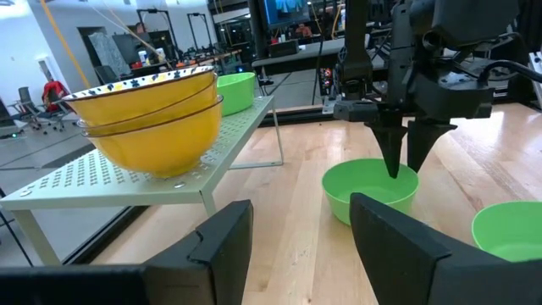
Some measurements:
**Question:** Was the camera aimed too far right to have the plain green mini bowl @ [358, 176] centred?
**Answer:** no

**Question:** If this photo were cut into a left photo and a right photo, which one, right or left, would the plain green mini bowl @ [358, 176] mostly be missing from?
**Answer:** left

